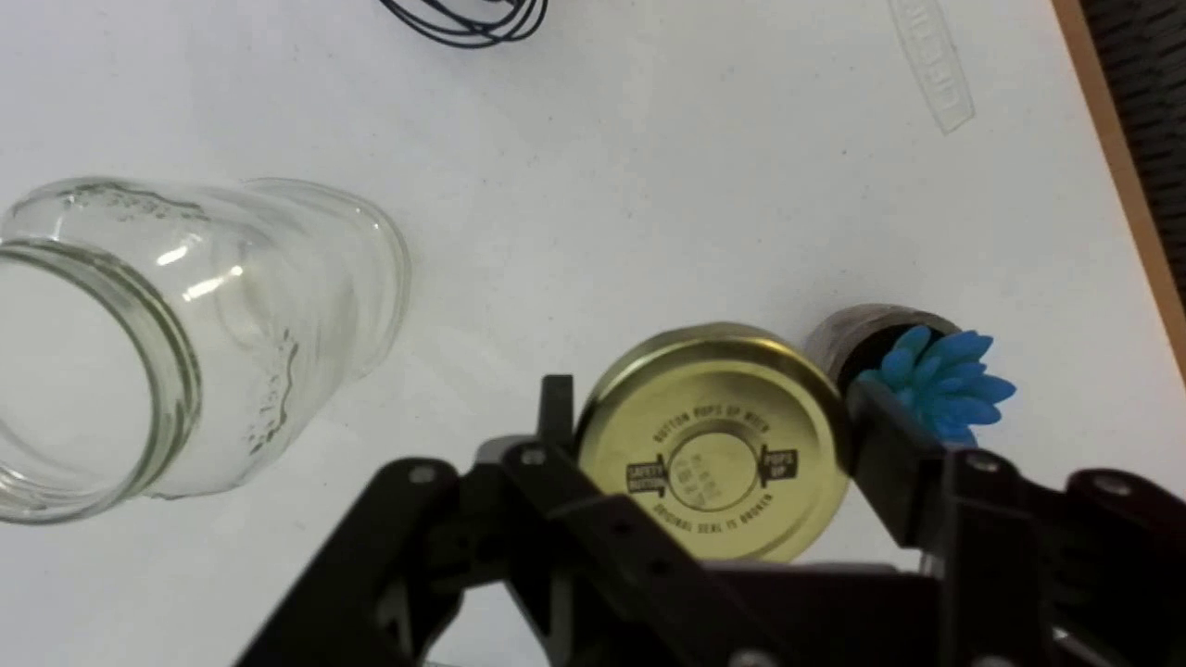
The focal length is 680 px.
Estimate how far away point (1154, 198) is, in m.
0.332
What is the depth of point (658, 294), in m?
0.312
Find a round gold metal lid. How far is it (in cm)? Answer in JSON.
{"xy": [710, 429], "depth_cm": 16.2}
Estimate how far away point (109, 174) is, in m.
0.296
